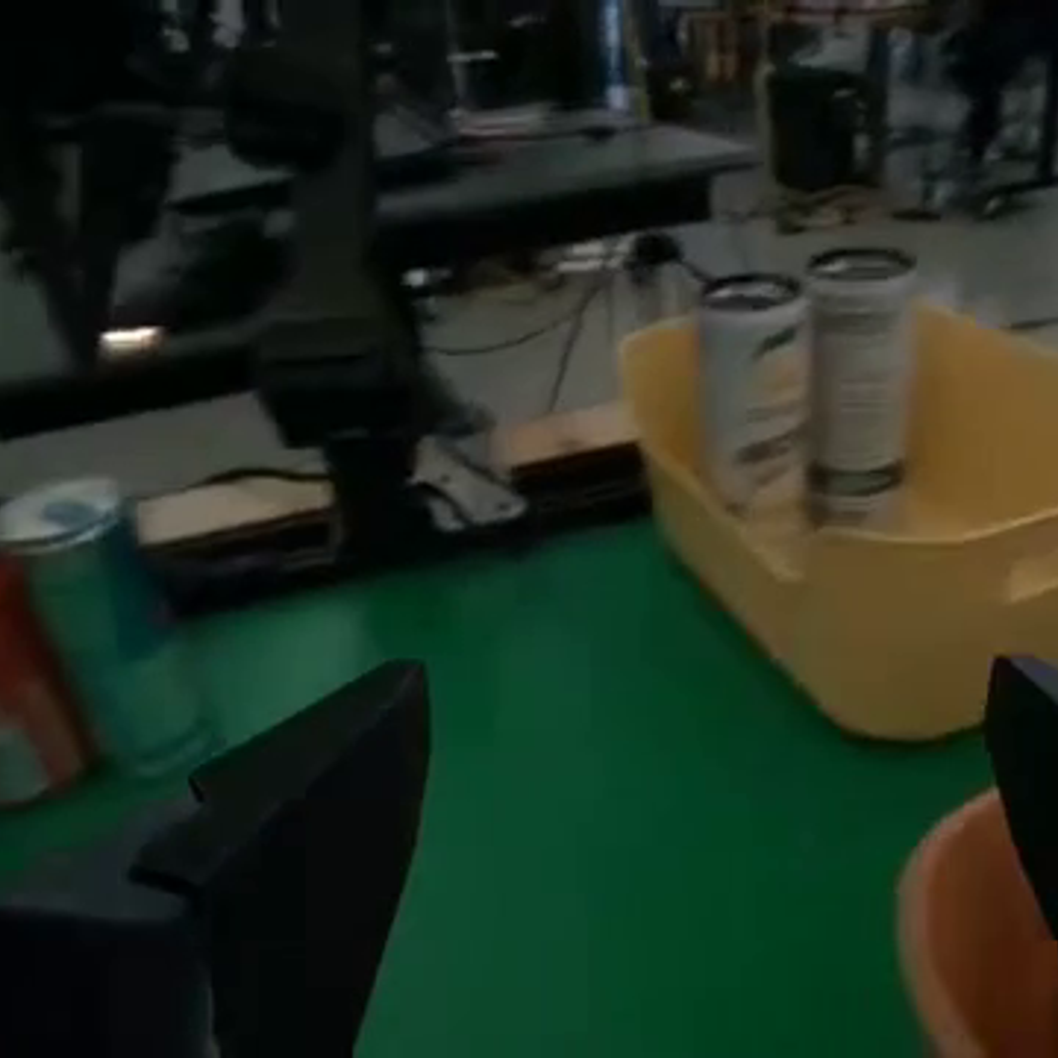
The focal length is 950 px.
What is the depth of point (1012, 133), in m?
4.015
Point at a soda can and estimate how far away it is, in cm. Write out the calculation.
Position in the image: (830, 374)
Opposite edges: (864, 248), (864, 504)
Span in pixels = 504 − 248 = 256 px
True span ≈ 13.7 cm
Distance from the camera = focal length × true span ÷ span in pixels = 950 × 13.7 ÷ 256 = 50.8 cm
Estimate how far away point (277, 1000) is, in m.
0.069
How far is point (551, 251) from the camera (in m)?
0.930
